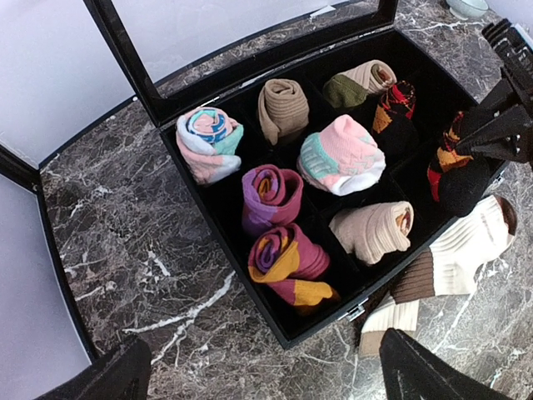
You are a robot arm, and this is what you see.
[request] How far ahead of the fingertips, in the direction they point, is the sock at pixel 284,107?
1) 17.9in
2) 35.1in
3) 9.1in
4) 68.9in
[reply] 3
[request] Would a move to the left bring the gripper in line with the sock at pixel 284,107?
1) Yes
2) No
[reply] 2
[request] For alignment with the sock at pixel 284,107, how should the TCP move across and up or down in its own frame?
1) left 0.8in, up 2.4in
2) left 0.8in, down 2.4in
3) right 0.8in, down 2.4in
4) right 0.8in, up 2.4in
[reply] 4
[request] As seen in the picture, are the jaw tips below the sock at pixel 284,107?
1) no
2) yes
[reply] 2
